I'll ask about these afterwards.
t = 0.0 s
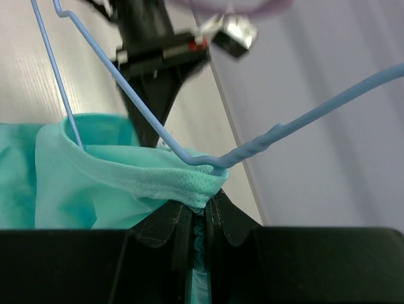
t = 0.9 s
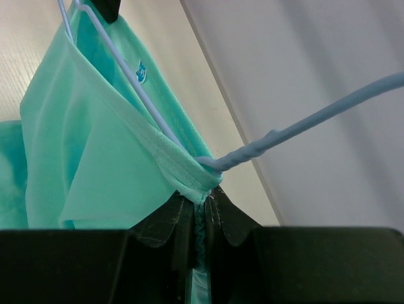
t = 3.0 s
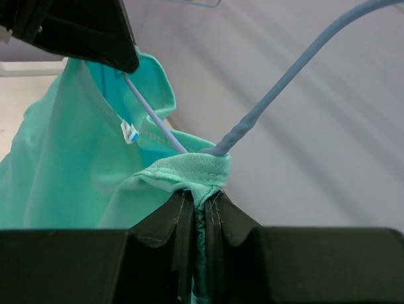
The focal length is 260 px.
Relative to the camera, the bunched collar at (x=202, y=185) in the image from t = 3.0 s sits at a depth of 11.4cm.
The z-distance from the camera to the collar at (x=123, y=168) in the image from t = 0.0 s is 14.3cm.
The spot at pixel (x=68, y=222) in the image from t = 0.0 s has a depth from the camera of 22.8cm.
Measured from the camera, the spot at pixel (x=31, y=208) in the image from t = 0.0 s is 33.7cm away.
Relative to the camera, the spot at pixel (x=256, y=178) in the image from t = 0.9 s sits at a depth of 64.6cm.
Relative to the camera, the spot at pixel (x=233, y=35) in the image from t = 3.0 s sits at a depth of 63.2cm.
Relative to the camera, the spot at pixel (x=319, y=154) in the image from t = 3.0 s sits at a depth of 54.3cm.
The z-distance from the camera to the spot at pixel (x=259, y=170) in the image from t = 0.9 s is 66.7cm.
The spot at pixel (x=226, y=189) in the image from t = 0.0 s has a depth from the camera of 62.0cm.
